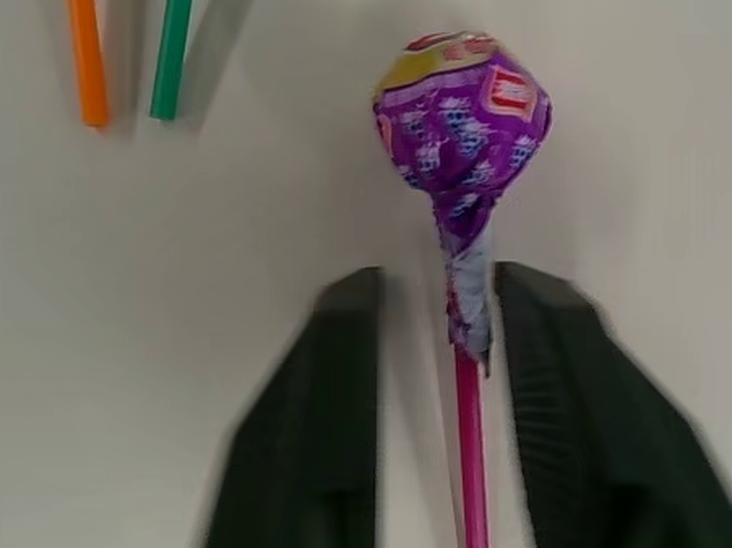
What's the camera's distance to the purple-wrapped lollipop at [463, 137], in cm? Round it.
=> Depth: 8 cm.
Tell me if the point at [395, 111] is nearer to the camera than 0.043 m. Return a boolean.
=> False
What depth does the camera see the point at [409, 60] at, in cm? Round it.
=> 9 cm or so.
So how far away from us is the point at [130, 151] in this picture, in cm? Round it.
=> Estimated at 10 cm.
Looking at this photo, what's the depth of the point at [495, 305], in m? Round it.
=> Looks like 0.10 m.
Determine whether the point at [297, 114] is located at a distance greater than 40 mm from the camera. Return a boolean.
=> True
